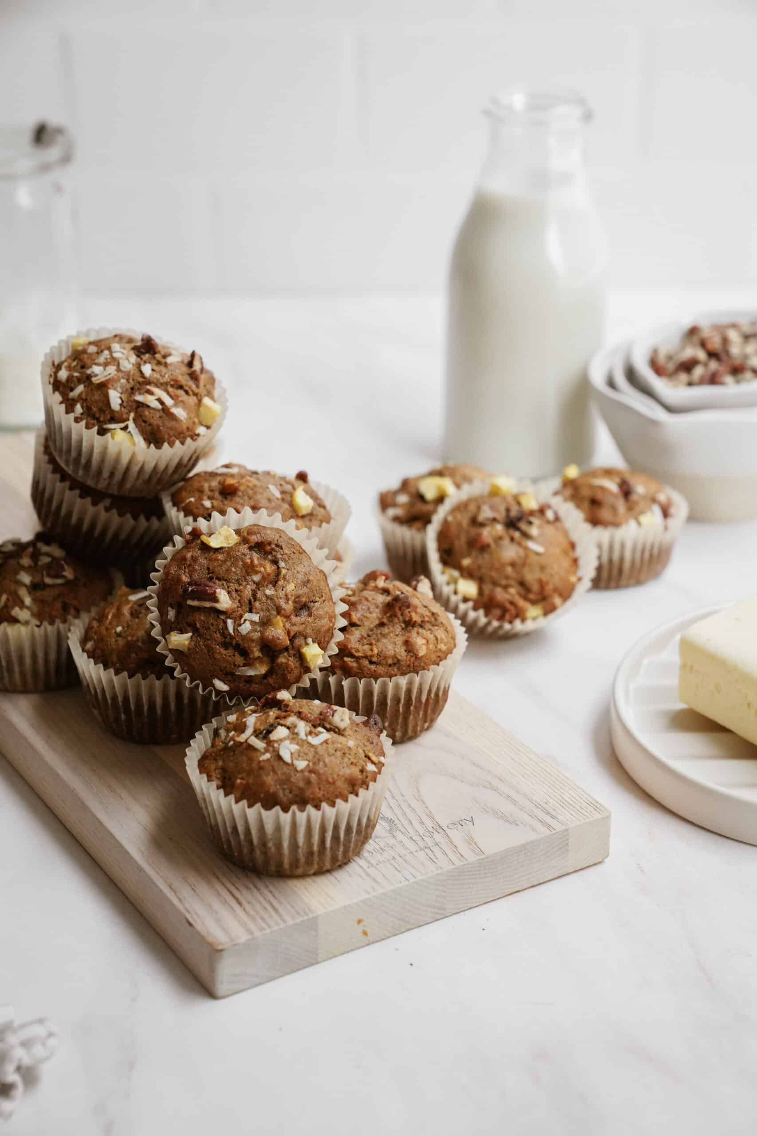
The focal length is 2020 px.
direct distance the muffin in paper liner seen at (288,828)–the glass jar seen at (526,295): 406 millimeters
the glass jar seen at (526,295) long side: 194 millimeters
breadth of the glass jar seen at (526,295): 77 millimeters
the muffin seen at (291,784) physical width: 69 millimeters
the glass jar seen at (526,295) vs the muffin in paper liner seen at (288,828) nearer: the muffin in paper liner
